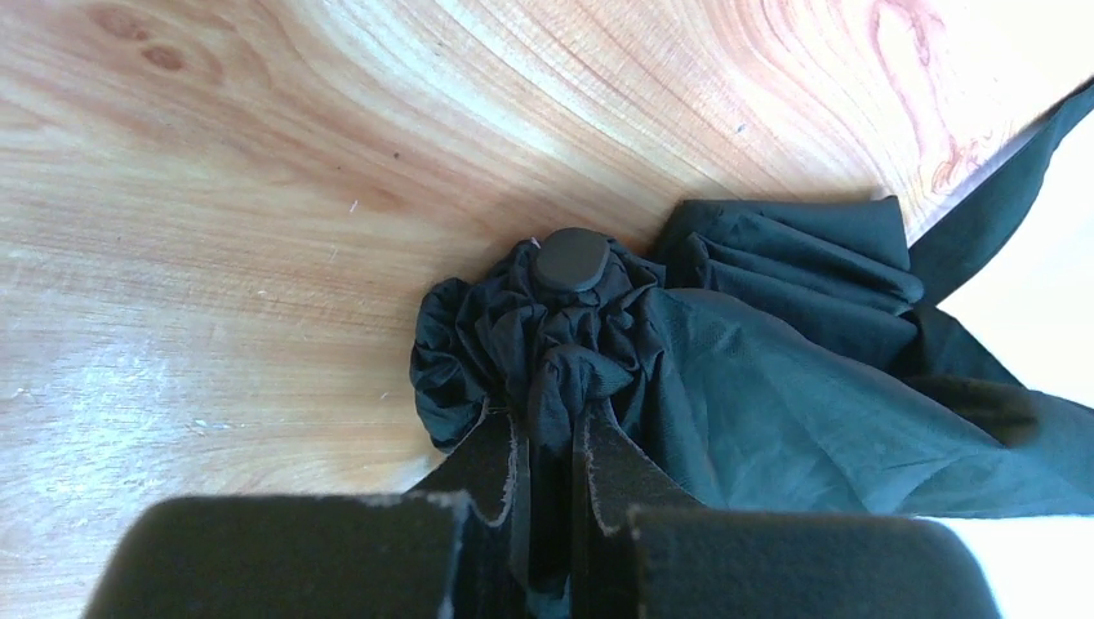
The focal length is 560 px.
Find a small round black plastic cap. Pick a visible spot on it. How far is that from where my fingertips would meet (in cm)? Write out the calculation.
Where the fingertips would meet: pixel (551, 380), depth ≈ 14.9 cm
Small round black plastic cap: pixel (572, 259), depth ≈ 12.4 cm
Ahead = object depth - fingertip depth = 12.4 - 14.9 = -2.5 cm
Right of the fingertips ≈ 0.5 cm
Down from the fingertips ≈ -3.0 cm
Total distance = √(ahead² + right² + down²) = √((-2.5)² + 0.5² + (-3.0)²) = 3.9 cm
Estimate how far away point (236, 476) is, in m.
0.130
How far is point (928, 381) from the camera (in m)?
0.219
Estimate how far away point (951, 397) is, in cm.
21.3
